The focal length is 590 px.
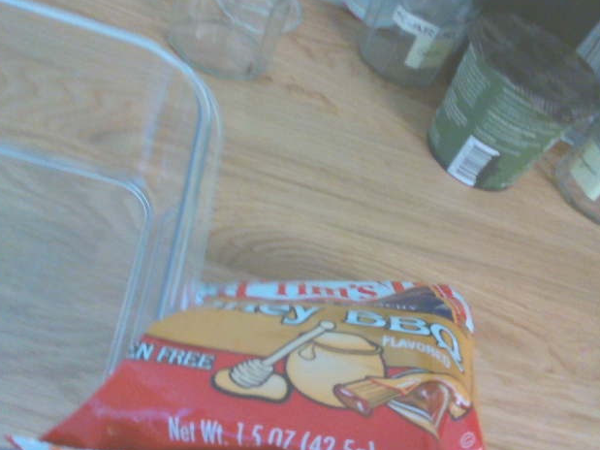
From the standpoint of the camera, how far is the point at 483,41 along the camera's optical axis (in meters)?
0.362

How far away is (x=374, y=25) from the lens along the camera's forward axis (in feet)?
1.419

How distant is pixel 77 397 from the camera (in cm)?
23.9

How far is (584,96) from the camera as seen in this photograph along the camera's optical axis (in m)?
0.358

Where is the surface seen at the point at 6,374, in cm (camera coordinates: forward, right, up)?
(23.6, -11.7, -6.0)

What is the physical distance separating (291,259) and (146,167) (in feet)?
0.308

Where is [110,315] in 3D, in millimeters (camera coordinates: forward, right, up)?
(265, -85, -41)

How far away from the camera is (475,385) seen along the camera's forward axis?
0.306 metres

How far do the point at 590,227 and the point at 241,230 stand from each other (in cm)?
26.2

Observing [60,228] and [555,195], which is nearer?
[60,228]

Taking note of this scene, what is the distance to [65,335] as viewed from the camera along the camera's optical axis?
253mm

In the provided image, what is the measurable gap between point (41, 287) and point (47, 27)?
0.595 ft

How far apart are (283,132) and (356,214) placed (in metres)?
0.073

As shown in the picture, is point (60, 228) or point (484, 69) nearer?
point (60, 228)

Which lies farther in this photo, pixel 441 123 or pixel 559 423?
pixel 441 123

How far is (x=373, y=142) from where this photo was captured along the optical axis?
1.313 ft

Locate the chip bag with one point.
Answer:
(316, 378)

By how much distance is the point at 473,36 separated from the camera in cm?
36.3

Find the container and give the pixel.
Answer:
[195,116]
